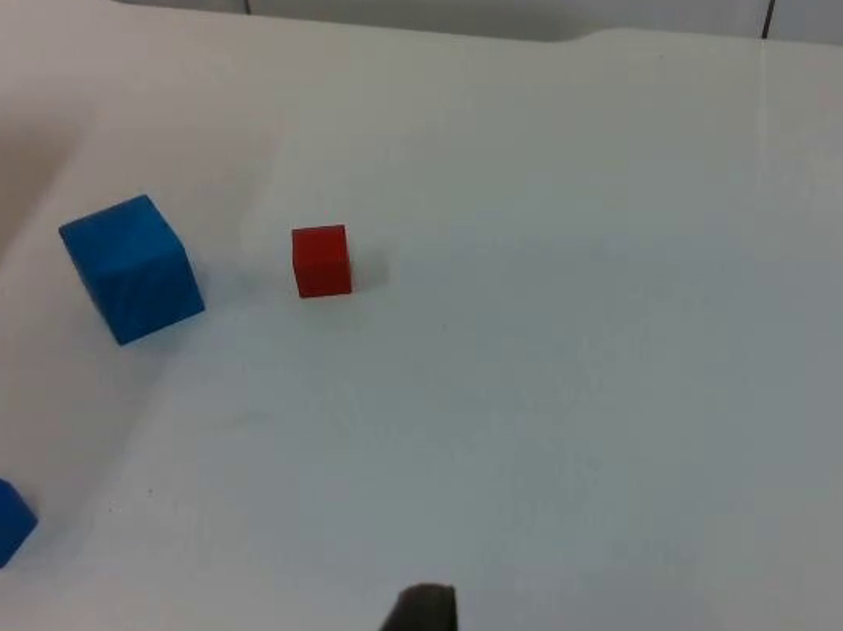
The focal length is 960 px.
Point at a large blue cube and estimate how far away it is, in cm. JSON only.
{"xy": [132, 268], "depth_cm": 49.3}
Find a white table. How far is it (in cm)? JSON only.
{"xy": [660, 378], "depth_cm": 51.5}
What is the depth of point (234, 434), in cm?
48.7
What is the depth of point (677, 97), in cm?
68.2
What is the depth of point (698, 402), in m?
0.50
